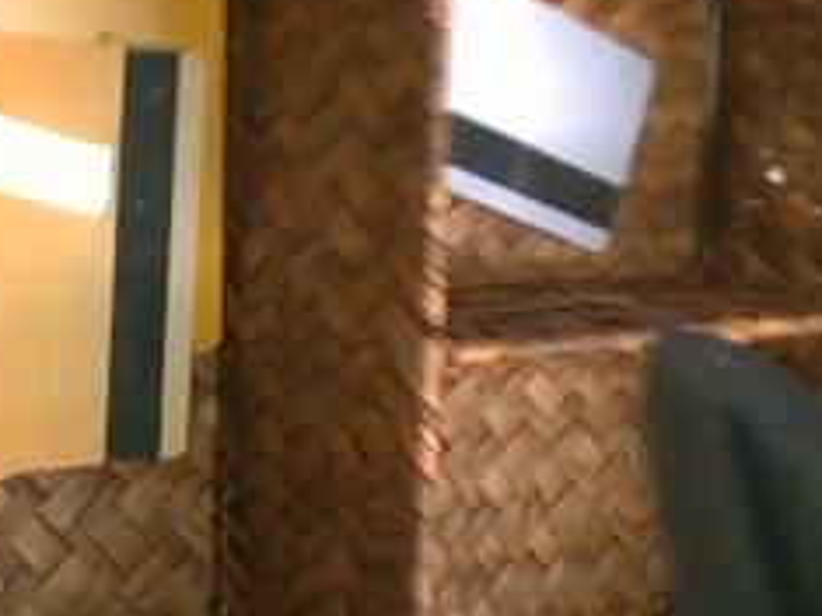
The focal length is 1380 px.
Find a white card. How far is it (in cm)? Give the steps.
Location: (547, 148)
Edge pixels: (499, 210), (560, 13)
Size in pixels = √((560 - 499)² + (210 - 13)²) = 206 px
True size ≈ 5.3 cm
Distance from the camera = focal length · true size / size in pixels = 1380 · 5.3 / 206 = 35.5 cm
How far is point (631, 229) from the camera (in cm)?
37.1
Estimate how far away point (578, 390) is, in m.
0.364
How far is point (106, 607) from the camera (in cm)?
29.1
